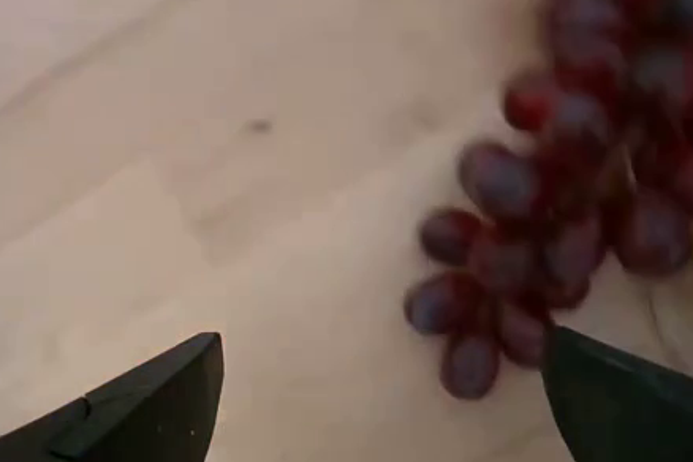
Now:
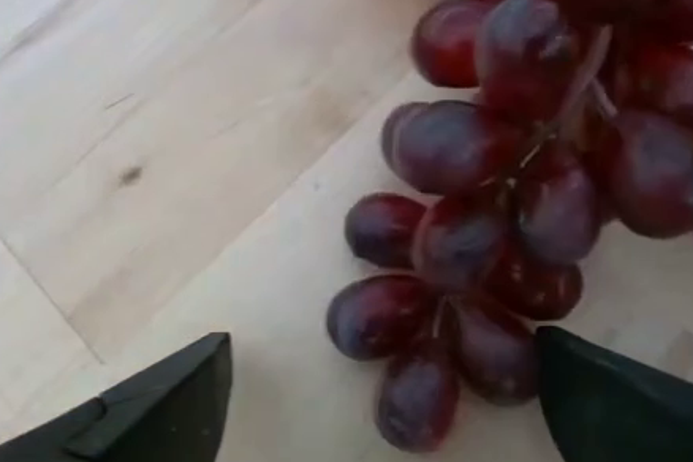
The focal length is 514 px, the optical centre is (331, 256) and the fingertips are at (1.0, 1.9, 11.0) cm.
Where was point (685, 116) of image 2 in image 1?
[684, 197]
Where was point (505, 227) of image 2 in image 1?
[535, 250]
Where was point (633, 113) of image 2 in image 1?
[647, 189]
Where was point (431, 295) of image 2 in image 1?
[482, 290]
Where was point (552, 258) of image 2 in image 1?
[567, 276]
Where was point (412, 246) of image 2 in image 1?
[470, 252]
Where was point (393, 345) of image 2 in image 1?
[453, 325]
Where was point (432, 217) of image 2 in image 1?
[487, 233]
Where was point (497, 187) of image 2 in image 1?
[538, 221]
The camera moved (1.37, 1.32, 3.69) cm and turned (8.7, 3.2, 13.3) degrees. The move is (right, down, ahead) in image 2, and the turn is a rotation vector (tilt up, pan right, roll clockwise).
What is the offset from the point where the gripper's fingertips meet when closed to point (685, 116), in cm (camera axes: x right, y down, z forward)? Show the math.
Match in image 1: (684, 197)
Lens distortion: small
With the camera's turn undone = (684, 197) rotated by (-8.7, -3.2, -13.3) degrees = (625, 203)
Parallax in y = 203 - 116 = 87 px
Pixels from centre = 203 - 256 = -53 px
Depth = (focal length · move down - pixels from centre · move ahead) / parallax = (514 · 1.32 - (-53) · 3.69) / 87 = (678.48 - (-195.57)) / 87 = 874.05 / 87 = 10.0 cm
Right of the camera = (x - centre x) · depth / focal length = (685 - 331) · 10.0 / 514 = 6.9 cm
Down from the camera = (y - centre y) · depth / focal length = (116 - 256) · 10.0 / 514 = -2.7 cm
From the fingertips = (right, down, depth) - fingertips = (6.9, -2.7, 10.0) - (1.0, 1.9, 11.0) = (5.9, -4.6, -1.0) cm
Between the fingers? no
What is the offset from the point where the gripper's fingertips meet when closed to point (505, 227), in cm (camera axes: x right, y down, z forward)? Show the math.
Match in image 1: (535, 250)
Lens distortion: small
With the camera's turn undone = (535, 250) rotated by (-8.7, -3.2, -13.3) degrees = (505, 284)
Parallax in y = 284 - 227 = 57 px
Pixels from centre = 284 - 256 = 28 px
Depth = (focal length · move down - pixels from centre · move ahead) / parallax = (514 · 1.32 - 28 · 3.69) / 57 = (678.48 - 103.32) / 57 = 575.16 / 57 = 10.1 cm
Right of the camera = (x - centre x) · depth / focal length = (505 - 331) · 10.1 / 514 = 3.4 cm
Down from the camera = (y - centre y) · depth / focal length = (227 - 256) · 10.1 / 514 = -0.6 cm
From the fingertips = (right, down, depth) - fingertips = (3.4, -0.6, 10.1) - (1.0, 1.9, 11.0) = (2.4, -2.5, -0.9) cm
Between the fingers? no
